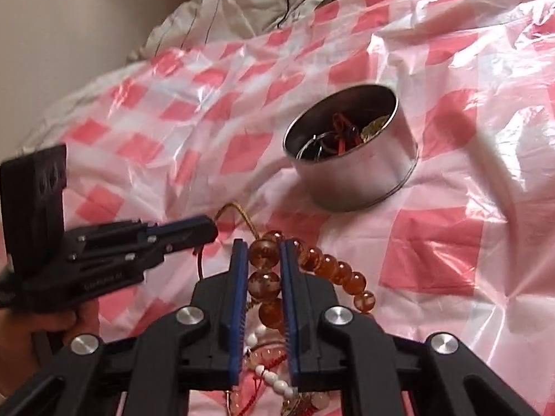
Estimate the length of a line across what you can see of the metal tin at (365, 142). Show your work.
True size ≈ 8.8 cm
Edges: (299, 176), (406, 122)
Size in pixels = sqrt((406 - 299)^2 + (176 - 122)^2) = 120 px
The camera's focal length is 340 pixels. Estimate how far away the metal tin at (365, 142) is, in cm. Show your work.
Distance from the camera = focal length * true size / size in pixels = 340 * 8.8 / 120 = 24.9 cm
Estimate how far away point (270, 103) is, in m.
0.408
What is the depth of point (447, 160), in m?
0.212
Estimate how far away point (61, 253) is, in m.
0.217
